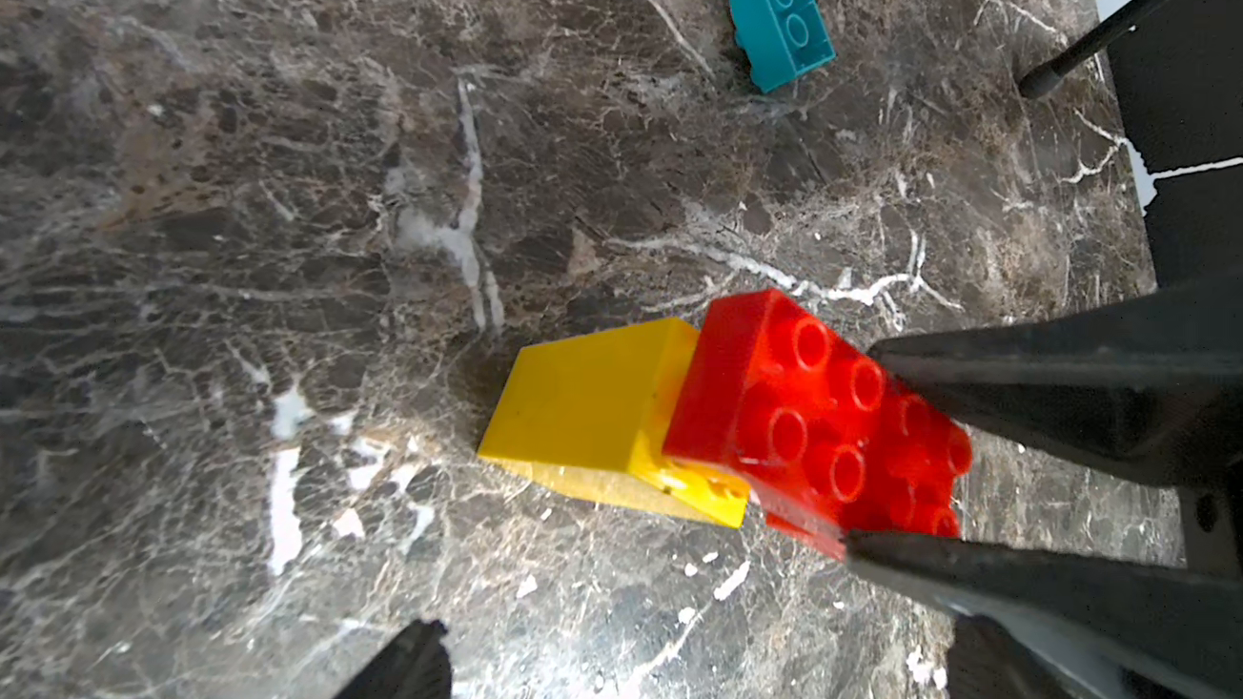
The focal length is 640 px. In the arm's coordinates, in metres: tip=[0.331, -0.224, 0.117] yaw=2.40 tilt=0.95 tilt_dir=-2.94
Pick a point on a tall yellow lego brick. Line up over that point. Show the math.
Tall yellow lego brick: at (581, 420)
Spot straight below the gripper: (451, 564)
Gap right in the image ≈ 0.006 m
Gap up in the image ≈ 0.033 m
Image right, in the arm's axes = (cos(yaw), sin(yaw)) = (cos(2.40), sin(2.40)) = (-0.737, 0.675)
Image up, in the arm's axes = (-sin(yaw), cos(yaw)) = (-0.675, -0.737)
Move = gap right × image right + gap up × image up = 0.006 × (-0.737, 0.675) + 0.033 × (-0.675, -0.737) = (-0.027, -0.020) m
Target = tip + move = (0.331, -0.224) + (-0.027, -0.020) = (0.304, -0.244) m
Length of the move = √((-0.027)² + (-0.020)²) = 0.034 m
Lined up before moving (within 0.02 m)? 0.034 ≥ 0.02, so no
